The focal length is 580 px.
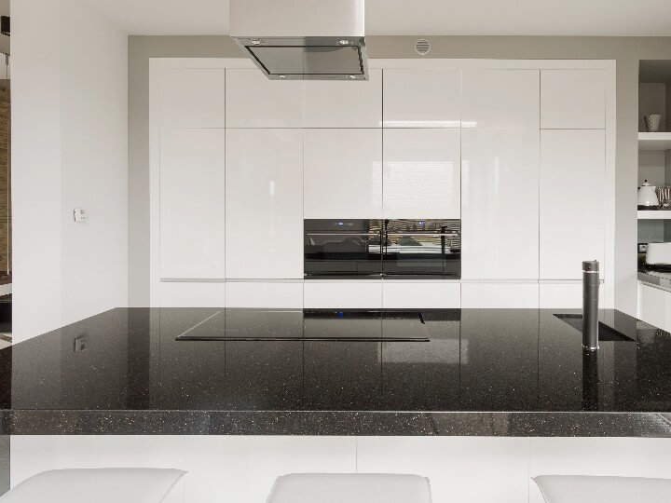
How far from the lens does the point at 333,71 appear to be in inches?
81.5

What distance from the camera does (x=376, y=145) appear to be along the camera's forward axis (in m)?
3.73

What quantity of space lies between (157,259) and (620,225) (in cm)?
303

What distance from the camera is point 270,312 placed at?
222cm

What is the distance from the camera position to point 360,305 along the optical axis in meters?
3.77

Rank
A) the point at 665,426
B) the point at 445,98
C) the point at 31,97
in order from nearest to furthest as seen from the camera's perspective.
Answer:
the point at 665,426 → the point at 31,97 → the point at 445,98

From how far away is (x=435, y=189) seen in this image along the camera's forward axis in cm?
374

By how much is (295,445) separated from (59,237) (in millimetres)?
2139

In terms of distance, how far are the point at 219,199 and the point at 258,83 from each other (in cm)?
79

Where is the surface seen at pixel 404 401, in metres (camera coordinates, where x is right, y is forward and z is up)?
(0.13, 1.09, -0.28)

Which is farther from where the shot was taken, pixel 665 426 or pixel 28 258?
pixel 28 258

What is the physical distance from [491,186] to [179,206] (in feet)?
6.67

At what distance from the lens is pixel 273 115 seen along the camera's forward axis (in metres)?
3.73

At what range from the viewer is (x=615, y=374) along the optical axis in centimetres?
127

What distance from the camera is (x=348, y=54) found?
6.14ft

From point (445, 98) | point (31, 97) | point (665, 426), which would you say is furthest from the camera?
point (445, 98)

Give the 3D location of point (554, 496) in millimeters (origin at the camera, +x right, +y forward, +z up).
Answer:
(435, 1145, -485)

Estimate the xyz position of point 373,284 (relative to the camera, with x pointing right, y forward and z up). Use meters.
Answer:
(0.25, 3.76, -0.22)

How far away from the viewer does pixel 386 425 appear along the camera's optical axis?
1.04 m

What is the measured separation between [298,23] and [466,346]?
1034mm

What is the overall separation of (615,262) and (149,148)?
314cm

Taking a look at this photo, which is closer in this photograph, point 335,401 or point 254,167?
point 335,401

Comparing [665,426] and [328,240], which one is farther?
[328,240]
